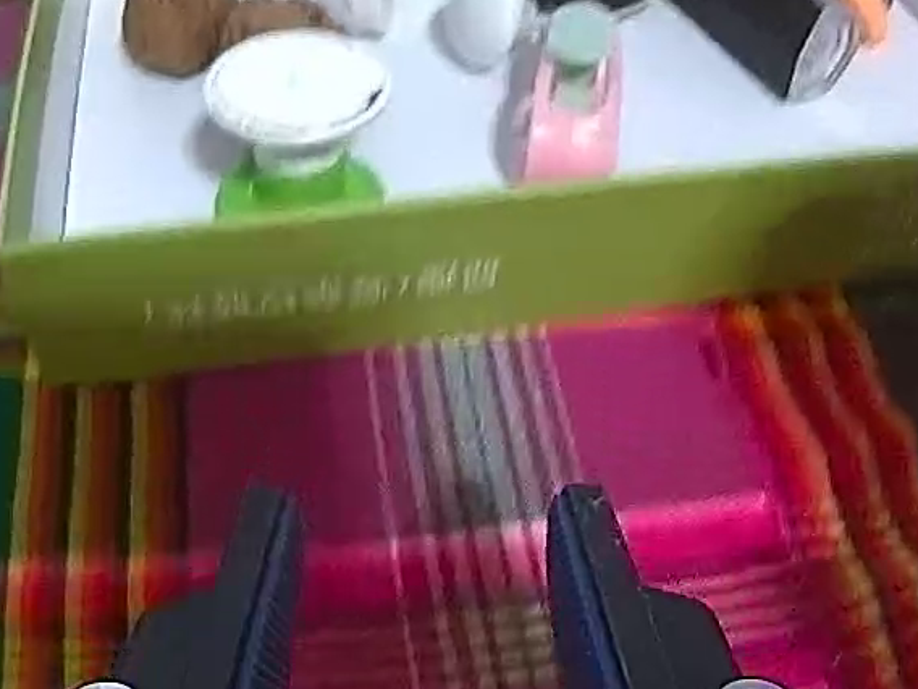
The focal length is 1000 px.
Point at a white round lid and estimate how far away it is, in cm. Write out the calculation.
Location: (282, 86)
Edge pixels: (204, 95), (388, 81)
Apparent size = √((388 - 204)² + (95 - 81)²) = 185 px
True size ≈ 3.3 cm
Depth = focal length · true size / apparent size = 1000 · 3.3 / 185 = 17.8 cm
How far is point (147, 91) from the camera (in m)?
0.23
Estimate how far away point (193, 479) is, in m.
0.16
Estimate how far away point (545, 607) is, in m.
0.15
